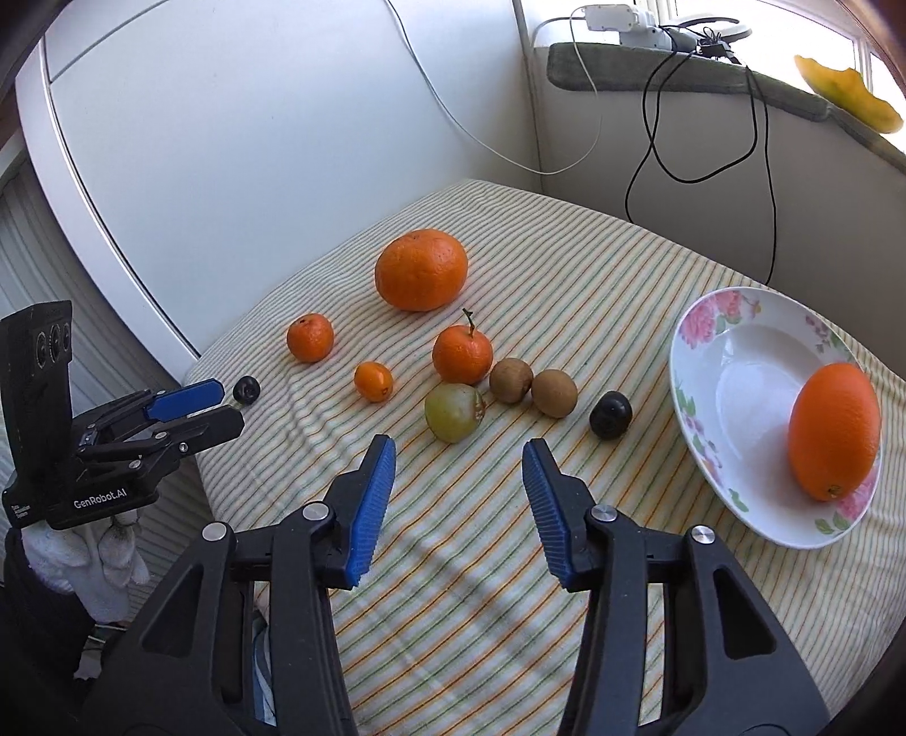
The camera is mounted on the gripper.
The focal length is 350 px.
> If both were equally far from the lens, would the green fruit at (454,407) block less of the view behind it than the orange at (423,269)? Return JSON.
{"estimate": "yes"}
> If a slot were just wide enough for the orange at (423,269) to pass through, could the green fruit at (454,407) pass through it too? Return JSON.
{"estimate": "yes"}
